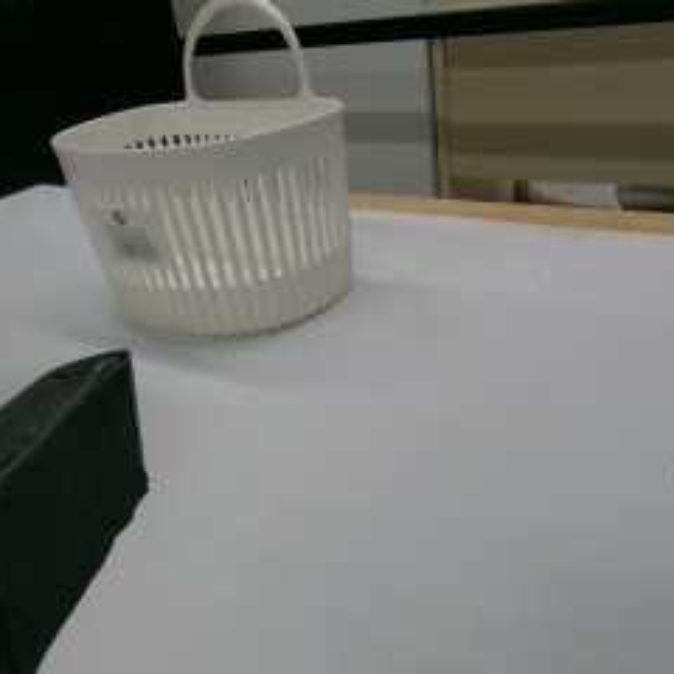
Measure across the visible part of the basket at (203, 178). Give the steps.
Real size ~ 13.7 cm
Edge pixels: (89, 229), (341, 126)
Size in pixels = sqrt((341 - 89)**2 + (229 - 126)**2) = 272 px
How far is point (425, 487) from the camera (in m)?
0.210
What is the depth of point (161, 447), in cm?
24.5
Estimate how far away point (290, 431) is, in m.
0.245
